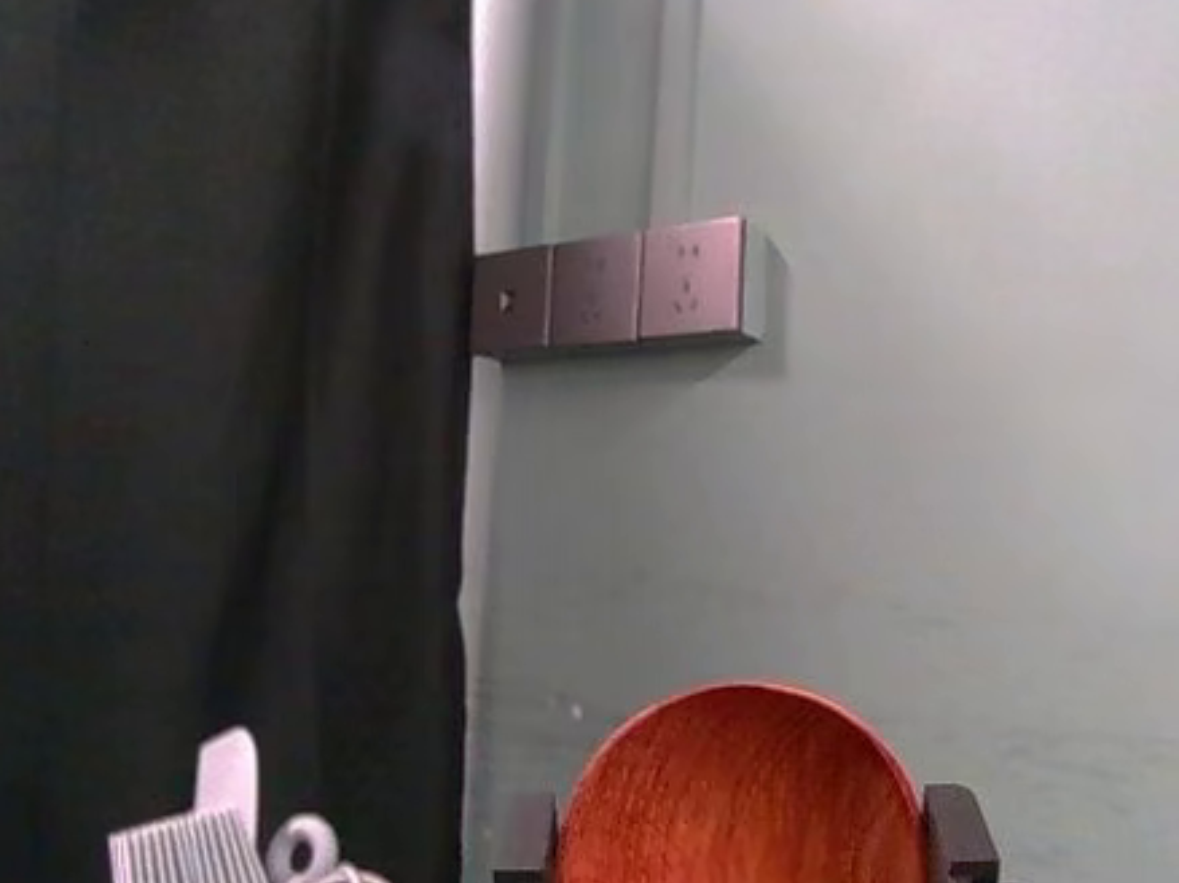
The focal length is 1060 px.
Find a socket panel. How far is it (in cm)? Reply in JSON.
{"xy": [619, 293], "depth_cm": 81.2}
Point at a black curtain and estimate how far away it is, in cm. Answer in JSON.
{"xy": [135, 197], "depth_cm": 75.8}
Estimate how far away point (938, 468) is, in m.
0.709
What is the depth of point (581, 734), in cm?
84.0
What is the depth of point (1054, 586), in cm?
66.3
